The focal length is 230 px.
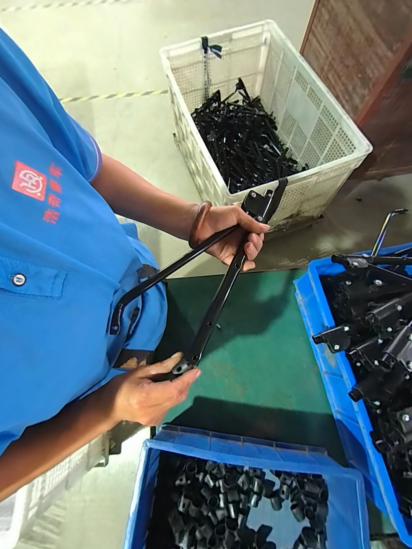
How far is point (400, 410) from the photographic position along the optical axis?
35.7 centimetres

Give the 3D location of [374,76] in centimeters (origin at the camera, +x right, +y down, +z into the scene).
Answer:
(71.1, -83.3, 97.9)

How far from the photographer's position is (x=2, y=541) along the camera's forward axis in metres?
0.633

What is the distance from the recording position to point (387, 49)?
0.883m

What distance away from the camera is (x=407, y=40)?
2.708 ft

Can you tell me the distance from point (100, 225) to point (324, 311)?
480mm

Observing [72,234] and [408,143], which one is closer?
[72,234]

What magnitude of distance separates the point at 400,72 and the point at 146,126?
6.083ft

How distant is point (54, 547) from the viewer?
108.6cm

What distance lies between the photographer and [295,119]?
56.83 inches

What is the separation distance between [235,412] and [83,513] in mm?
1192

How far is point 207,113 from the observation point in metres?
1.606

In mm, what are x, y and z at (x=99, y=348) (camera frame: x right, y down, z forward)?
(-131, 92, 287)

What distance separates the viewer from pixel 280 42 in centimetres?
133.4

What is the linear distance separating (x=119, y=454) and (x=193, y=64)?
228.2 centimetres

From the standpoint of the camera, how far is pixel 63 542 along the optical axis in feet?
3.575

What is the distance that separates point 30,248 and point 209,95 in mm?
1895

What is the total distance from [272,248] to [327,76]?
99.1 centimetres

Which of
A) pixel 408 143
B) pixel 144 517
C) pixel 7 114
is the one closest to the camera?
pixel 7 114

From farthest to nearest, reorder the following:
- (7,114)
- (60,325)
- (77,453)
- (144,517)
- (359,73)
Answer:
1. (359,73)
2. (77,453)
3. (144,517)
4. (60,325)
5. (7,114)

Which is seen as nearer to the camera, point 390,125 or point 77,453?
point 77,453

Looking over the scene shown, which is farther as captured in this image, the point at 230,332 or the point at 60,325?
the point at 230,332

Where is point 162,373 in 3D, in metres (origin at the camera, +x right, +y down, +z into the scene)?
(-0.058, 0.132, 0.310)
